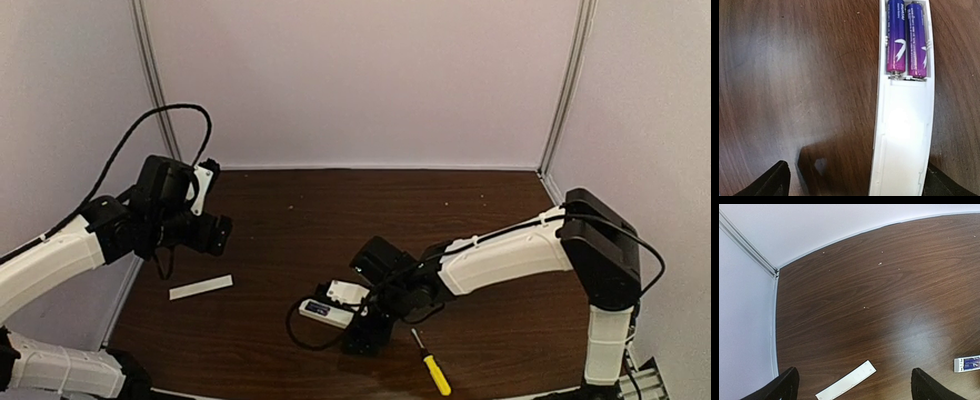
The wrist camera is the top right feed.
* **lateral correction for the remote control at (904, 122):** right
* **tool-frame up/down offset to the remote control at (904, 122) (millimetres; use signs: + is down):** -38
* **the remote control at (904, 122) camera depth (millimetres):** 77
